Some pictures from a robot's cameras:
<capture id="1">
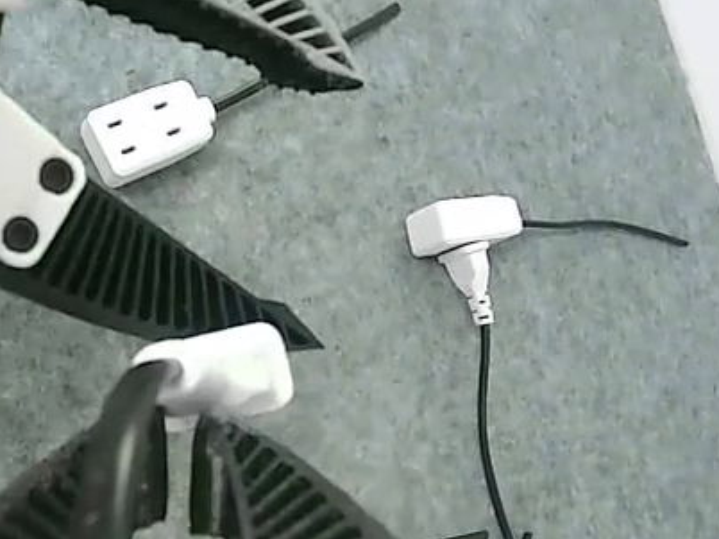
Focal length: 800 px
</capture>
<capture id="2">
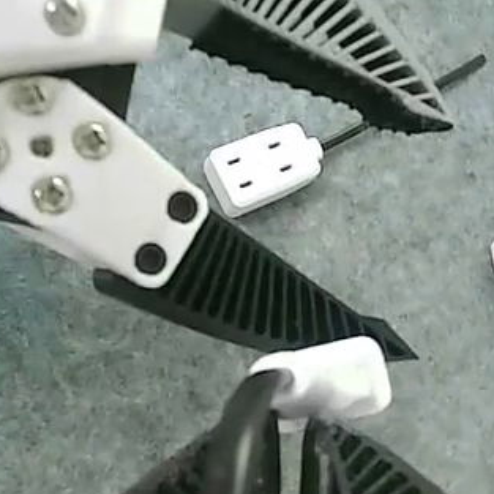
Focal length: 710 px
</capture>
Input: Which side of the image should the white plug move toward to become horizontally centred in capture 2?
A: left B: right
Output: A
